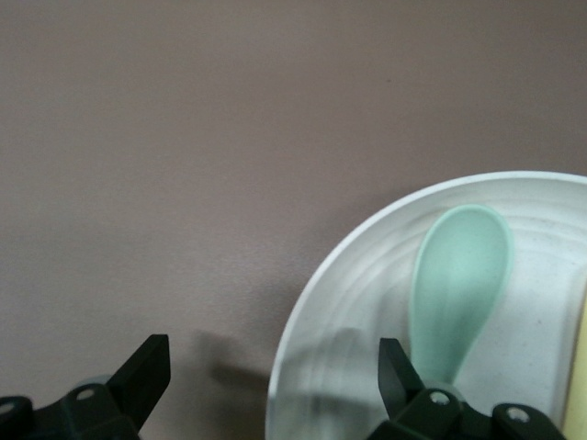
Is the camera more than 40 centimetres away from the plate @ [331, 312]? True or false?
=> false
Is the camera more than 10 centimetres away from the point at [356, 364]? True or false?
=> true
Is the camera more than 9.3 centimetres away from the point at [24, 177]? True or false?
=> true
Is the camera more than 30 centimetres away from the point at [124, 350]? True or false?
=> false
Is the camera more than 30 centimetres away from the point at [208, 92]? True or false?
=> false
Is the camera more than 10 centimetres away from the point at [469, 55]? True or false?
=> true
